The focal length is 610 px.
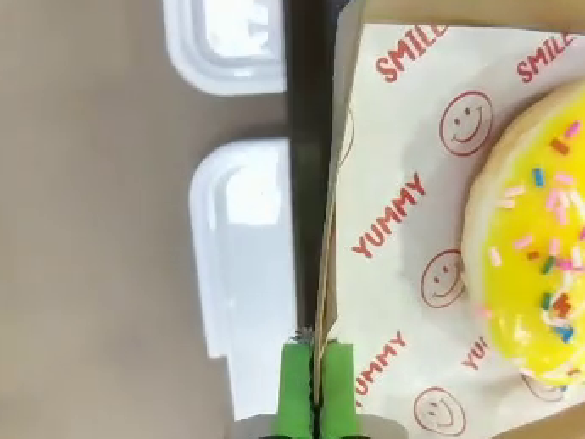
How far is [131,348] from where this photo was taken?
1.764ft

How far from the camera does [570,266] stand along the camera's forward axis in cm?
14.3

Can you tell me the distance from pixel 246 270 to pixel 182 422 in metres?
0.180

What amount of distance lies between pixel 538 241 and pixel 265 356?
417 mm

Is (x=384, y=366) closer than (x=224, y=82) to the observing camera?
Yes

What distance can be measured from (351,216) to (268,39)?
1.019ft

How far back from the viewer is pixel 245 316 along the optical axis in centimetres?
51.9

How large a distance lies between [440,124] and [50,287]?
1.462ft

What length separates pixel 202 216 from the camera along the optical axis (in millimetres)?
469

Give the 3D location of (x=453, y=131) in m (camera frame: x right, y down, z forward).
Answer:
(0.043, -0.024, 0.160)

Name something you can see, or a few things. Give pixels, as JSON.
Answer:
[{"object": "cardboard box", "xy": [526, 2]}]

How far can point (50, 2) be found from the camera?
43.5cm

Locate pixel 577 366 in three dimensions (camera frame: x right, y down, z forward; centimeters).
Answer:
(8.0, 4.2, 15.8)

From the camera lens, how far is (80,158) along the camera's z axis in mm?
477

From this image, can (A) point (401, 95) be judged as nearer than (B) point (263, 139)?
Yes

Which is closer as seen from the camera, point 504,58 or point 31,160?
point 504,58

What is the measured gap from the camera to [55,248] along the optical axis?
503mm

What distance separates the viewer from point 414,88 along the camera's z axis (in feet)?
0.510
